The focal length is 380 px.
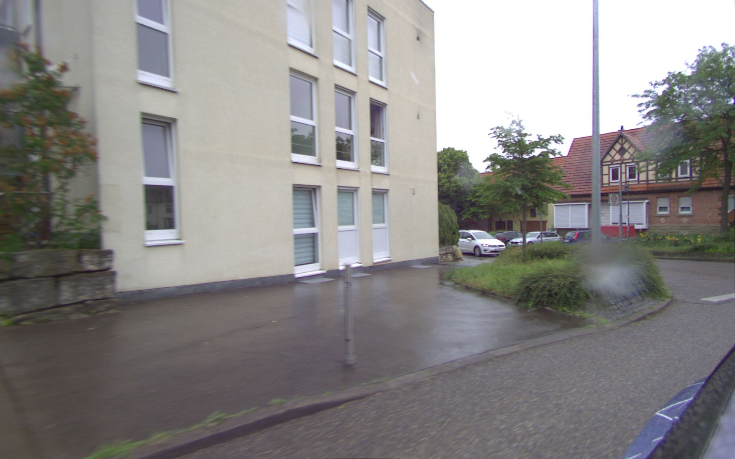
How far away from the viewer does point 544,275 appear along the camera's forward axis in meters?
6.84

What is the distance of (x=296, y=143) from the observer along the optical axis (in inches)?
424

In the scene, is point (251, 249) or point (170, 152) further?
point (251, 249)

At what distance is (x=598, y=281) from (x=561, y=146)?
214 inches

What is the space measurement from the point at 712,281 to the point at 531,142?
5.64 meters

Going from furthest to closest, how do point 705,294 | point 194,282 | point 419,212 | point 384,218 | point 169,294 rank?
point 419,212 > point 384,218 > point 705,294 > point 194,282 > point 169,294

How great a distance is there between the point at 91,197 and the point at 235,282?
2.94 m

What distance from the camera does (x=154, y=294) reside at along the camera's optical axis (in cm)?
670

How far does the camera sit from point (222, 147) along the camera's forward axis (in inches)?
308

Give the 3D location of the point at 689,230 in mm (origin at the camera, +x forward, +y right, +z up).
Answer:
(29842, 25676, -412)

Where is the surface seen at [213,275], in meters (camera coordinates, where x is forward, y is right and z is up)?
(7.65, -2.99, -0.97)

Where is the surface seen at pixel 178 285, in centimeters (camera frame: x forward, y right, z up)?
(707, -342, -109)

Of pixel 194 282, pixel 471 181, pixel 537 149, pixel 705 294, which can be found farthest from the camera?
pixel 471 181

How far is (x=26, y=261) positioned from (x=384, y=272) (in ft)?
27.1

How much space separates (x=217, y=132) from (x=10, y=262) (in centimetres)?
389

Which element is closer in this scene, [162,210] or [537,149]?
[162,210]

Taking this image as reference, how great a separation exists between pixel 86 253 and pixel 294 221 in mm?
4935

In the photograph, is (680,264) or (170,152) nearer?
(170,152)

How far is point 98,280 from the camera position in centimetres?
547

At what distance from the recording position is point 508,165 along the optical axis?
11.4 m

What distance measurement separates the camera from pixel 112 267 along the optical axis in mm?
6214

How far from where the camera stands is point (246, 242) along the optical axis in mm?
8250

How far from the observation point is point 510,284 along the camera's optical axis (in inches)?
306
